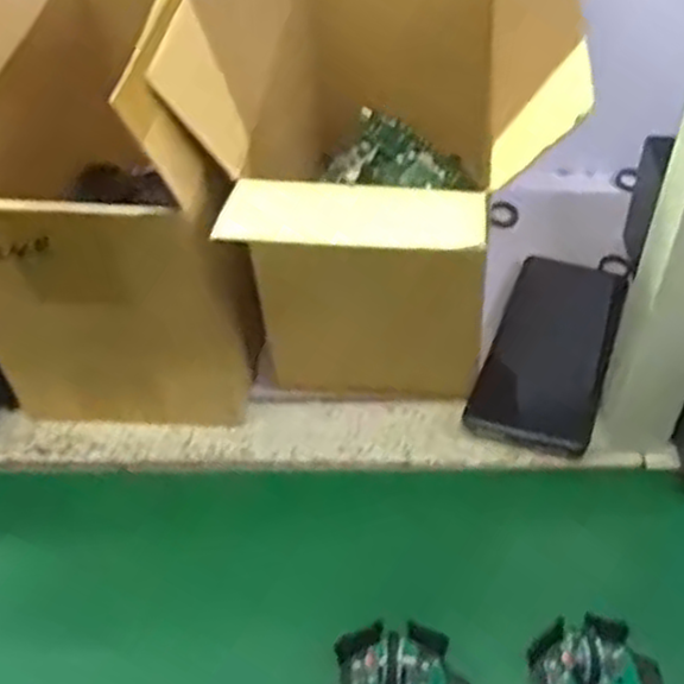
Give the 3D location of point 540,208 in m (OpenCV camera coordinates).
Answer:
(0.159, -0.106, 0.677)

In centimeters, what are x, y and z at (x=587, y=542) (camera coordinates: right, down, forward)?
(15.3, 12.5, 52.4)

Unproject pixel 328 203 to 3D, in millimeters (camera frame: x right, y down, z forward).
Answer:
(-4, -66, 426)

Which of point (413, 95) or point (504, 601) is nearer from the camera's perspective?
point (504, 601)

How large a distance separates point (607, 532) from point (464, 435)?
0.354 feet

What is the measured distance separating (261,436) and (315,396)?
0.140 ft

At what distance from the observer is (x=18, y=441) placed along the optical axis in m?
0.571

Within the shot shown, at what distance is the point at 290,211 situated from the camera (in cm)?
41.8

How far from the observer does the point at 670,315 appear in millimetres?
421

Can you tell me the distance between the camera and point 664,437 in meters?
0.508

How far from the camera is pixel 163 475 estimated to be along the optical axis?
55.2cm

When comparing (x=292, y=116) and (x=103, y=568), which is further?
(x=292, y=116)

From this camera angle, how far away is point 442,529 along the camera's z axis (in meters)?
0.554

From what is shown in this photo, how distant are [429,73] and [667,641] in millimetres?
429

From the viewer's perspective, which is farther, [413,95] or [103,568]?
[413,95]

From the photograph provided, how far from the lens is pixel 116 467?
1.817 feet

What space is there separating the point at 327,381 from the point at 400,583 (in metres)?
0.137

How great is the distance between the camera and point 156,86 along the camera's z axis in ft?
1.369

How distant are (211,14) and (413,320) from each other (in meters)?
0.256

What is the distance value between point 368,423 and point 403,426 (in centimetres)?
2.2

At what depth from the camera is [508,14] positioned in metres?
0.531
